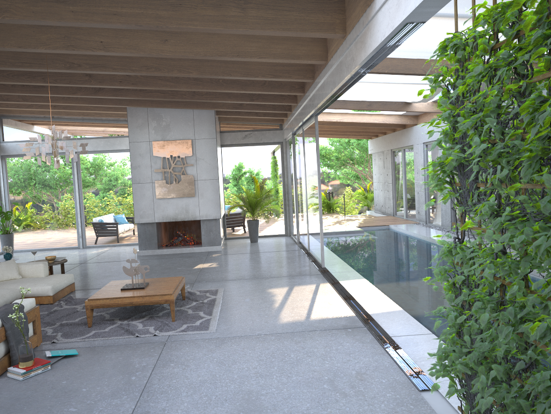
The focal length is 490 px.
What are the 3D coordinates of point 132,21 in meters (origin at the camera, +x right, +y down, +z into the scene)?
(-1.47, -1.91, 5.01)

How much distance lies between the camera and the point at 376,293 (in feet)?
22.2

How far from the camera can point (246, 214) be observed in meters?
13.8

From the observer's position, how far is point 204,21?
506cm

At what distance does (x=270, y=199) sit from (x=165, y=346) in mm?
7704

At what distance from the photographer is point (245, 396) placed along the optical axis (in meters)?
3.75

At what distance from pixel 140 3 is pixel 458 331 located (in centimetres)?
433

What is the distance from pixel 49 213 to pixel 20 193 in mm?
955

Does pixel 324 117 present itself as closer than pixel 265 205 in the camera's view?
No

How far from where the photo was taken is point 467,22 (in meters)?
6.31

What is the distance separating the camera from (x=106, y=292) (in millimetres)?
6077

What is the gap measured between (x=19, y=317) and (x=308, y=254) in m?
6.41

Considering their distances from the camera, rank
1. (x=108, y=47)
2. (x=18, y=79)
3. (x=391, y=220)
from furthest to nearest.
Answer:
(x=391, y=220) > (x=18, y=79) > (x=108, y=47)

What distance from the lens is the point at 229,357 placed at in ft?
15.1

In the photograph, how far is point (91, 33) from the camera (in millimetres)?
6124

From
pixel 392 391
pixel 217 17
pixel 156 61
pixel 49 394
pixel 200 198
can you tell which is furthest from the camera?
pixel 200 198

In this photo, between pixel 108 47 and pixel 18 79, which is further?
pixel 18 79

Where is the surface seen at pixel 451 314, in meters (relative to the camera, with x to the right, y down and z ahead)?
(0.97, 0.59, 2.67)

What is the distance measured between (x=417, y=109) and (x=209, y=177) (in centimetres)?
566

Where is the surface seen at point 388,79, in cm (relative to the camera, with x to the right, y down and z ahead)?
(216, -243, 934)

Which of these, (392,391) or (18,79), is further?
(18,79)

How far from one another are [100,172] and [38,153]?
25.6 ft

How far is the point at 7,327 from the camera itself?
4534 mm
